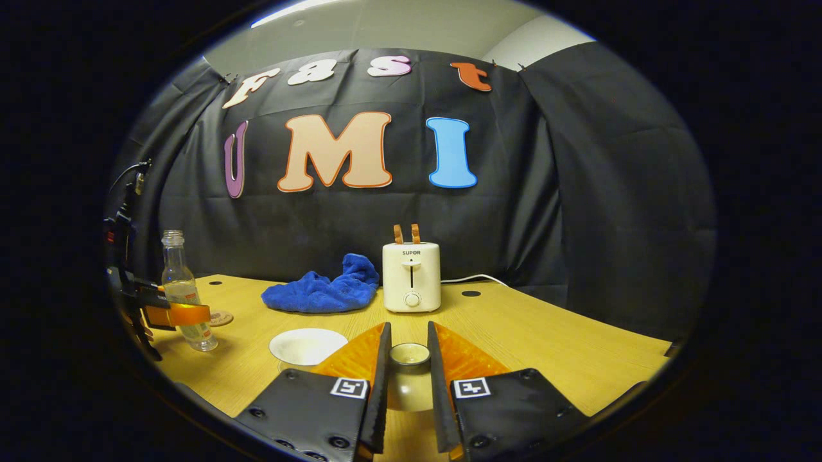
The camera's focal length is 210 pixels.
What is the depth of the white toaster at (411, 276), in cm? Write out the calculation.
Actual size ≈ 12.8 cm
Edge pixels: (383, 278), (440, 276)
Size in pixels = sqrt((440 - 383)^2 + (278 - 276)^2) = 57 px
Depth = focal length * actual size / size in pixels = 210 * 12.8 / 57 = 47.2 cm
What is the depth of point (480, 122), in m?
0.67
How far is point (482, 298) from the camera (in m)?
0.52
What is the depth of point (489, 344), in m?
0.27
